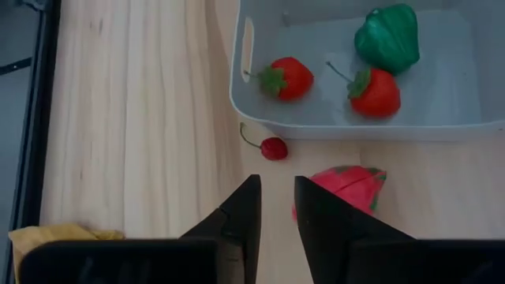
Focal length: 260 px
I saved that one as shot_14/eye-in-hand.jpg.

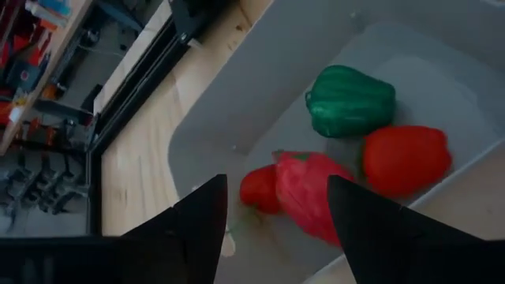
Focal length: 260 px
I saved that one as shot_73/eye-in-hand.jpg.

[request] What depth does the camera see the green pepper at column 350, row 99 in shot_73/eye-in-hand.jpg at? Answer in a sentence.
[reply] In camera coordinates, the green pepper at column 350, row 99 in shot_73/eye-in-hand.jpg has a depth of 0.163 m.
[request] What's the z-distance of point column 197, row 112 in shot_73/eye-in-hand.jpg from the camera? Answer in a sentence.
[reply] The z-distance from the camera to point column 197, row 112 in shot_73/eye-in-hand.jpg is 0.203 m.
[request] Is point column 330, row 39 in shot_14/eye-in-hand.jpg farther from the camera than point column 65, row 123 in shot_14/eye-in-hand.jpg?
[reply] No.
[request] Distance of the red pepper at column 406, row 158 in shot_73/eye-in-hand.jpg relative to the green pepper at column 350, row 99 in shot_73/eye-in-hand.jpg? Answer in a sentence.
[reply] The 3D distance between the green pepper at column 350, row 99 in shot_73/eye-in-hand.jpg and the red pepper at column 406, row 158 in shot_73/eye-in-hand.jpg comes to 0.049 m.
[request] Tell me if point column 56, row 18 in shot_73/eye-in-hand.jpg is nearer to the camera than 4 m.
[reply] Yes.
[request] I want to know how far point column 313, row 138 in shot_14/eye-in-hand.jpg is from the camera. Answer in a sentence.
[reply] Along the camera's viewing axis, point column 313, row 138 in shot_14/eye-in-hand.jpg is 0.237 m out.
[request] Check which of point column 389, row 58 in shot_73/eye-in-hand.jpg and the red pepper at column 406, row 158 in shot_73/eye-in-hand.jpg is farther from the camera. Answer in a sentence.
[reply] For point column 389, row 58 in shot_73/eye-in-hand.jpg versus the red pepper at column 406, row 158 in shot_73/eye-in-hand.jpg, the deeper object is point column 389, row 58 in shot_73/eye-in-hand.jpg.
